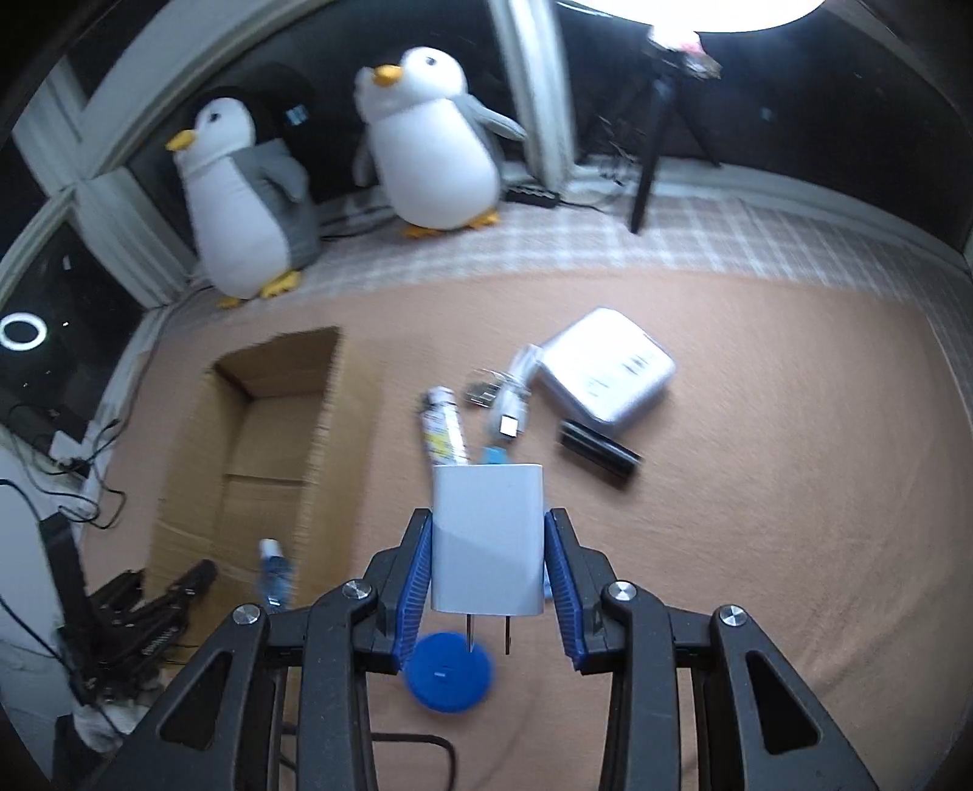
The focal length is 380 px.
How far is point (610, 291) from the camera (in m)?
0.280
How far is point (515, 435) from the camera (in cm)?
22.6
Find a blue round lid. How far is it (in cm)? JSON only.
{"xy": [448, 669], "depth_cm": 17.2}
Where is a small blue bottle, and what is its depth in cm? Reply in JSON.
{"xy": [277, 577], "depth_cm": 21.0}
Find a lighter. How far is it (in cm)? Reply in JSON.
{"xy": [443, 426], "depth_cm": 24.4}
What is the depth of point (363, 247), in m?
0.395
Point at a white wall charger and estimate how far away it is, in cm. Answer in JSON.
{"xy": [486, 536], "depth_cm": 10.8}
